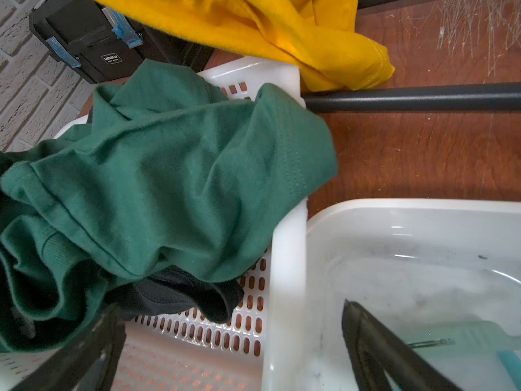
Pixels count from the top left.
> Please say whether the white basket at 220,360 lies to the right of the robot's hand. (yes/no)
no
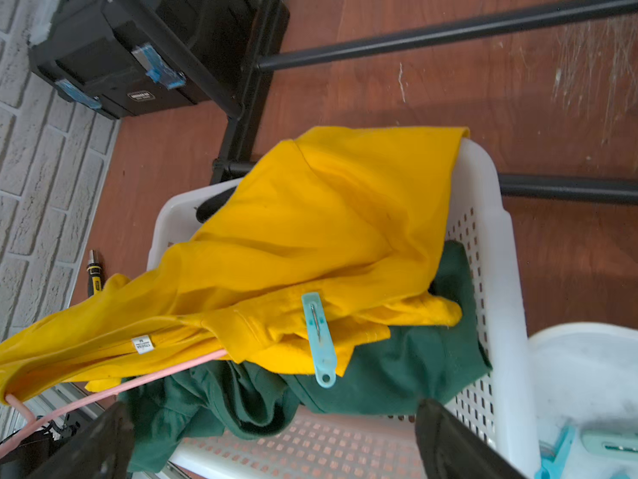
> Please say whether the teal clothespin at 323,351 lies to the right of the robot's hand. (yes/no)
yes
